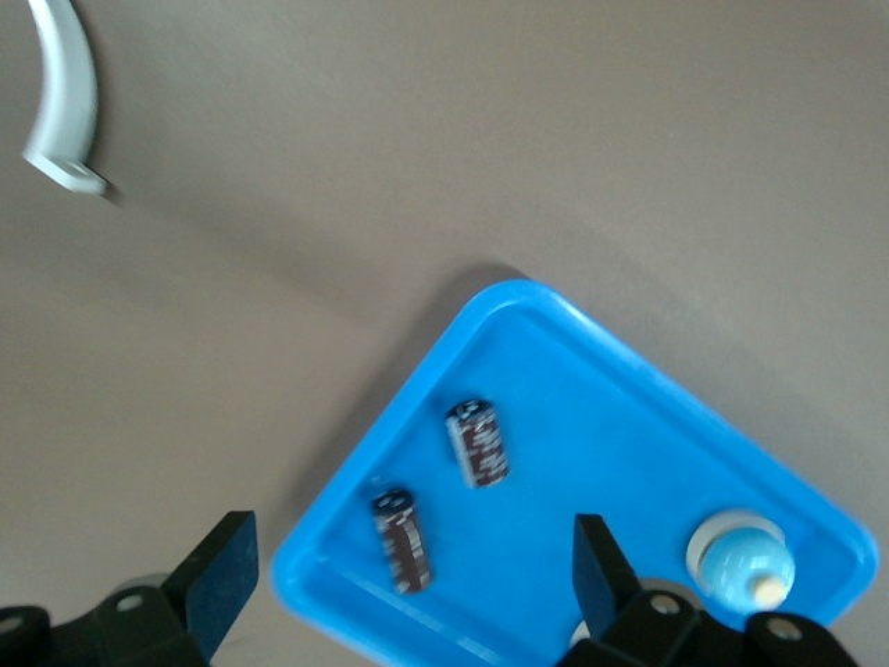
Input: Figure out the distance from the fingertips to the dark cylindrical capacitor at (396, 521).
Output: 17.5 centimetres in a straight line.
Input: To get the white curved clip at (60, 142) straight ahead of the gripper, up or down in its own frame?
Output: To aim directly at the white curved clip at (60, 142), the end effector must shift, in its own frame, up.
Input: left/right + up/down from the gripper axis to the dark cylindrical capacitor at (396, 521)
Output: It's 2.2 centimetres left and 6.4 centimetres down in the gripper's frame.
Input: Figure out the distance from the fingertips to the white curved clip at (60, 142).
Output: 27.6 centimetres in a straight line.
